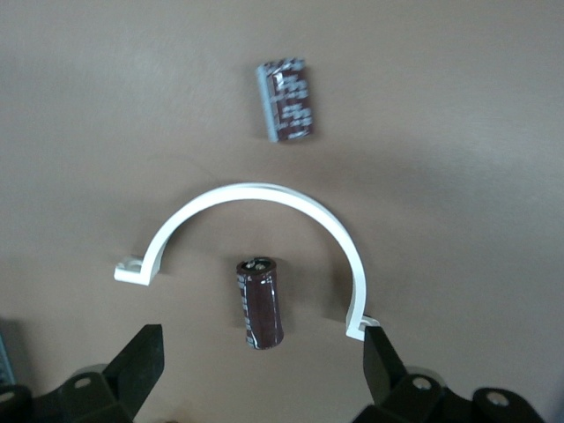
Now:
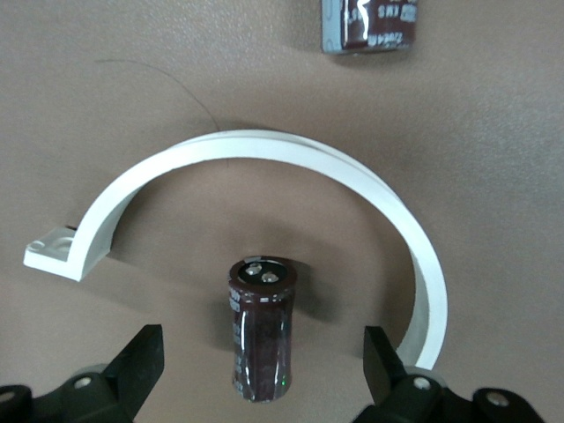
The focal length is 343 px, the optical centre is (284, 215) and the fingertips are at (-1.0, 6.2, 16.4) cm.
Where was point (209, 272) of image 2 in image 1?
[223, 273]
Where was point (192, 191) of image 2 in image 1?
[208, 224]
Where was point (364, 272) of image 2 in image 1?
[318, 261]
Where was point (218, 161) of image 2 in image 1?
[221, 204]
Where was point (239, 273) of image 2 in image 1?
[242, 267]
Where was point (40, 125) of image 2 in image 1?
[116, 197]
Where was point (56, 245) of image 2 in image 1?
[130, 265]
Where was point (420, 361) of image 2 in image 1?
[355, 308]
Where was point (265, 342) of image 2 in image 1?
[263, 306]
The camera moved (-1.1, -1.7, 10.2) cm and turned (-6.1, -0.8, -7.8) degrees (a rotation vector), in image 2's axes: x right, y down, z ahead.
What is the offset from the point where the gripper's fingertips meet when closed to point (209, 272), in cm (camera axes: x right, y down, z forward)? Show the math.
Same point in image 1: (223, 273)
Lens distortion: small
With the camera's turn undone = (223, 273) rotated by (6.1, 0.8, 7.8) degrees = (224, 228)
Disparity in y = 228 - 272 = -44 px
Pixels from centre = 228 - 215 = 13 px
Depth = (focal length × move down - pixels from centre × move ahead) / disparity = (343 × (-1.7) - 13 × 10.2) / (-44) = (-583.1 - 132.6) / (-44) = -715.7 / (-44) = 16.3 cm
Right of the camera = (x - centre x) × depth / focal length = (209 - 284) × 16.3 / 343 = -3.6 cm
Down from the camera = (y - centre y) × depth / focal length = (272 - 215) × 16.3 / 343 = 2.7 cm
From the fingertips = (right, down, depth) - fingertips = (-3.6, 2.7, 16.3) - (-1.0, 6.2, 16.4) = (-2.6, -3.5, -0.1) cm
Would closing now pinch that exact spot? no
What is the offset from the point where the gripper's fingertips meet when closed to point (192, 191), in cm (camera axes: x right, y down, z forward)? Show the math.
Same point in image 1: (208, 224)
Lens distortion: small
With the camera's turn undone = (208, 224) rotated by (6.1, 0.8, 7.8) degrees = (215, 177)
Disparity in x = 215 - 192 = 23 px
Pixels from centre = 215 - 284 = -69 px
Depth = (focal length × move right - pixels from centre × move ahead) / disparity = (343 × (-1.1) - (-69) × 10.2) / 23 = (-377.3 - (-703.8)) / 23 = 326.5 / 23 = 14.2 cm
Right of the camera = (x - centre x) × depth / focal length = (192 - 284) × 14.2 / 343 = -3.8 cm
Down from the camera = (y - centre y) × depth / focal length = (191 - 215) × 14.2 / 343 = -1.0 cm
From the fingertips = (right, down, depth) - fingertips = (-3.8, -1.0, 14.2) - (-1.0, 6.2, 16.4) = (-2.8, -7.2, -2.2) cm
Would closing now pinch that exact spot? no
